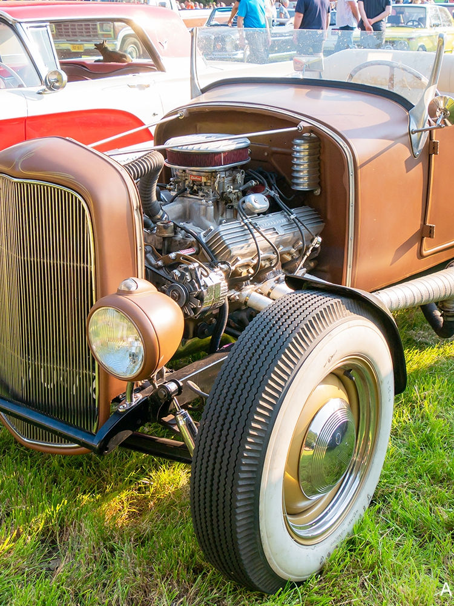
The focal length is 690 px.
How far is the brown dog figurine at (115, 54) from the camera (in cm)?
528.5
